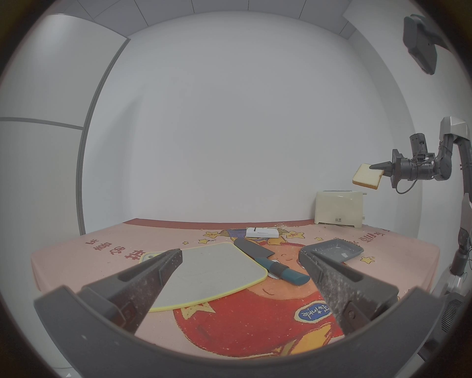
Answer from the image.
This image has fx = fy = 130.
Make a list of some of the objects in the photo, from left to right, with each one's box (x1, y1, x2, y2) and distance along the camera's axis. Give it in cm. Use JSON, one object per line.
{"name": "white cutting board", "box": [150, 242, 267, 312], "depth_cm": 22.6}
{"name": "knife with teal handle", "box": [234, 238, 310, 286], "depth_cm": 30.3}
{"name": "white box", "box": [246, 227, 279, 238], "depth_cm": 43.2}
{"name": "gray tray", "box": [300, 239, 364, 263], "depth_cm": 27.2}
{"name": "cream toaster", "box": [314, 191, 367, 228], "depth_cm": 45.8}

